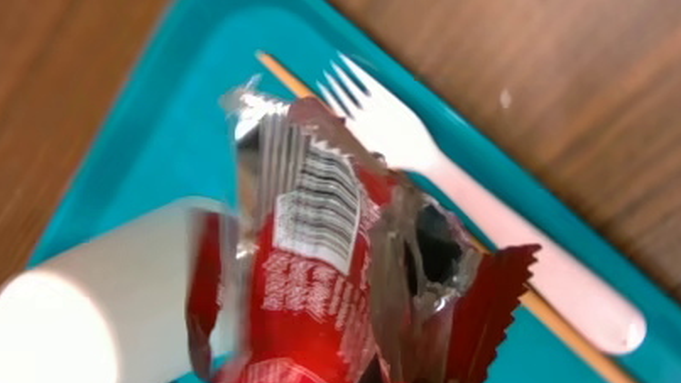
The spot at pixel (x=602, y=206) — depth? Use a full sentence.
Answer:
The camera depth at the spot at pixel (x=602, y=206) is 18.9 cm.
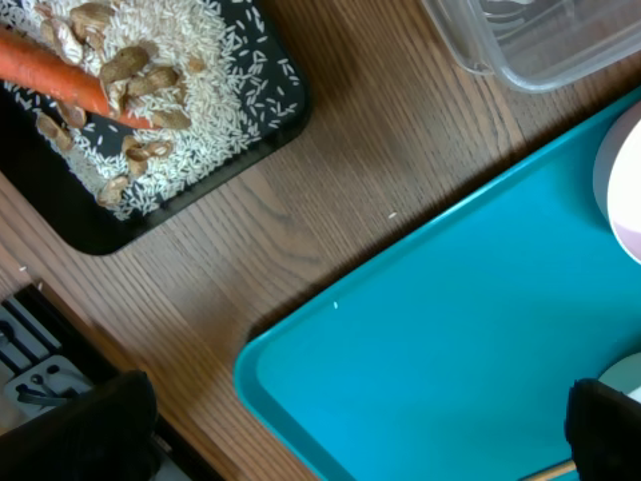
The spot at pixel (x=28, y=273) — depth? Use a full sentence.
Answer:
The camera depth at the spot at pixel (x=28, y=273) is 35.1 cm.
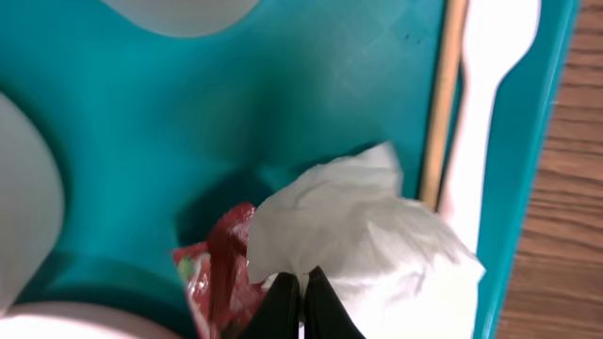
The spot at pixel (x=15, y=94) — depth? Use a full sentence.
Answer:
The camera depth at the spot at pixel (x=15, y=94) is 12.4 cm.
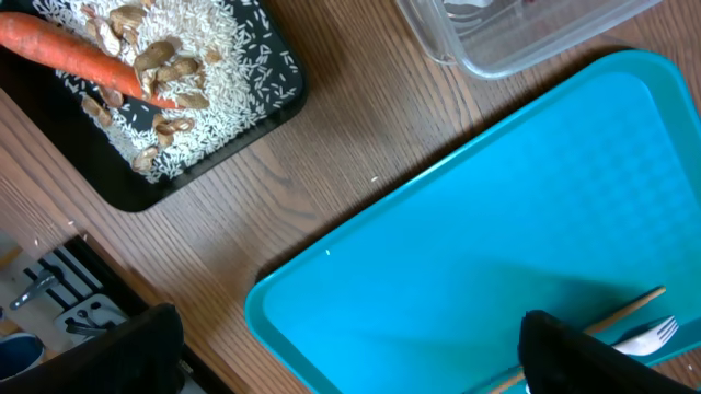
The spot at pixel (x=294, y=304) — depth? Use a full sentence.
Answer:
The camera depth at the spot at pixel (x=294, y=304) is 35.2 cm.
